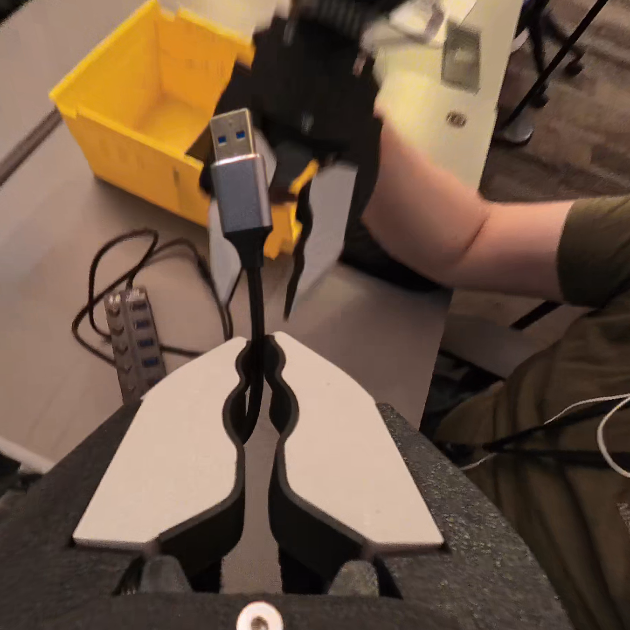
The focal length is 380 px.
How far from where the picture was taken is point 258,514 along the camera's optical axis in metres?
0.34

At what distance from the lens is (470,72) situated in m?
0.84

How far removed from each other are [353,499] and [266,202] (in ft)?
0.29

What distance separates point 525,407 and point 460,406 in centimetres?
13.0

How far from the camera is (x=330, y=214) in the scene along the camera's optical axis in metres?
0.23

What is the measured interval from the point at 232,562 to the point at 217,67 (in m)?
0.60

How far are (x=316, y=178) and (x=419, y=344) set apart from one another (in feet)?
1.02

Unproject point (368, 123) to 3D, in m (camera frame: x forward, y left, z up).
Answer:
(0.235, -0.027, 0.105)

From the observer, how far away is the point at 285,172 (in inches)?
10.02

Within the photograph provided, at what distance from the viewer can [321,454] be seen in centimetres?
7.8

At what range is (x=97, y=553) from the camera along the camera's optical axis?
0.05 m

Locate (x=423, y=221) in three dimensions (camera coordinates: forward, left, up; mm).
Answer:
(432, -110, 93)

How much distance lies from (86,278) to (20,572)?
1.425 feet

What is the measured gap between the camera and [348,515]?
0.07m

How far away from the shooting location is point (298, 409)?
91 mm

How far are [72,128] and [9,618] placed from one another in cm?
50.6

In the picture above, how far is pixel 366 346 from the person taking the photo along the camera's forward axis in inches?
18.36

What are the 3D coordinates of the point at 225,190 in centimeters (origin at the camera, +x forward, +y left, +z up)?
(12.0, 2.8, 3.7)
